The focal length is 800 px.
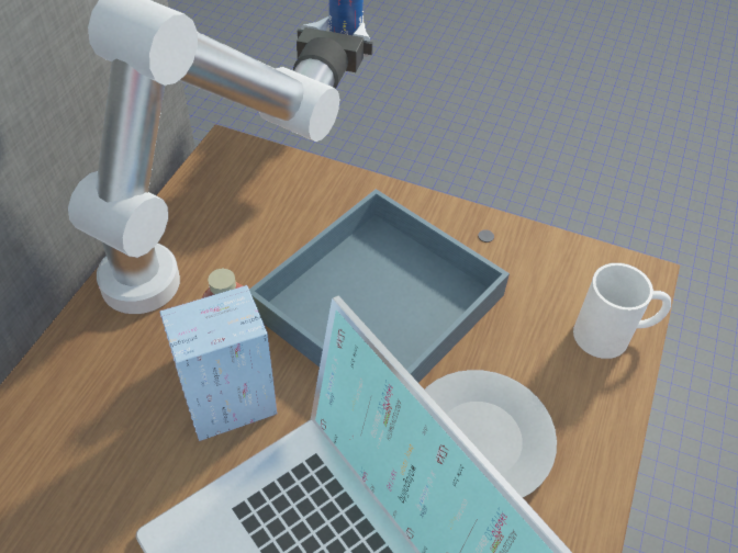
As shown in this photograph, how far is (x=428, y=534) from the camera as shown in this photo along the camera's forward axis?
801 mm

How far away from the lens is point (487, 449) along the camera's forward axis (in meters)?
0.925

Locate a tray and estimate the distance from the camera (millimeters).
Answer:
[382, 285], 1076 millimeters

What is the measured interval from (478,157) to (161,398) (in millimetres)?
1621

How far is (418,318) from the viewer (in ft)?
3.421

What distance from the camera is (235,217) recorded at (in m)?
1.152

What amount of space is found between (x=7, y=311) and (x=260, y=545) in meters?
0.463

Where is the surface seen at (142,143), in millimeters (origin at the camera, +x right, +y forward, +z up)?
(-255, 900, 150)

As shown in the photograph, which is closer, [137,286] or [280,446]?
[280,446]

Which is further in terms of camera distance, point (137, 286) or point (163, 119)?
point (163, 119)

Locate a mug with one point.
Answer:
[611,322]

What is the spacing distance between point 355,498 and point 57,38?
0.641 meters

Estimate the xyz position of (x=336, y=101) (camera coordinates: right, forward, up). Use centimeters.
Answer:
(-4.5, 111.3, 24.5)

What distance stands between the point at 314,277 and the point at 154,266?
0.688 ft

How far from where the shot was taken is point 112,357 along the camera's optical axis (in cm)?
99.7

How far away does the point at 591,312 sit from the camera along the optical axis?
0.973m

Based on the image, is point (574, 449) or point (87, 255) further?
point (87, 255)

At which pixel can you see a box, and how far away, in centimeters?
[222, 361], 82.7 centimeters

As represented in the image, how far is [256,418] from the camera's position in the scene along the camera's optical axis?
37.01 inches

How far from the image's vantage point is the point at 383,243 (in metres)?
1.125
